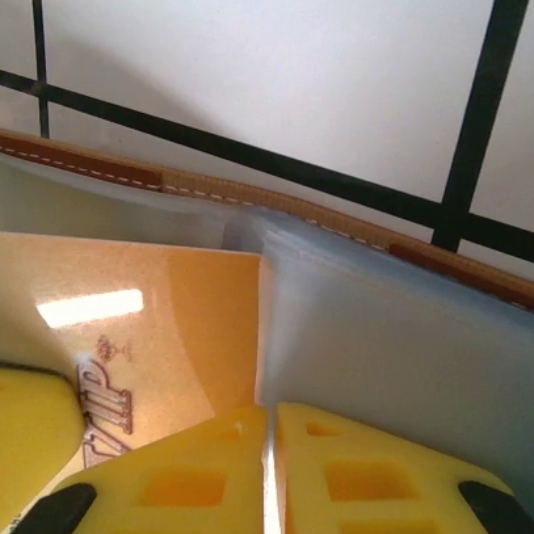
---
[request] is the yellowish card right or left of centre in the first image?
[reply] Left
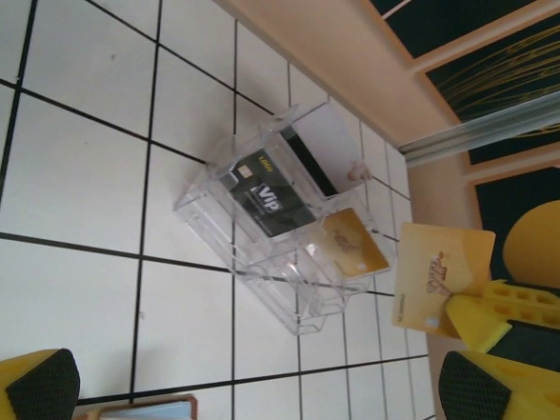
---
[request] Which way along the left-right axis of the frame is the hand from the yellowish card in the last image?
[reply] Left
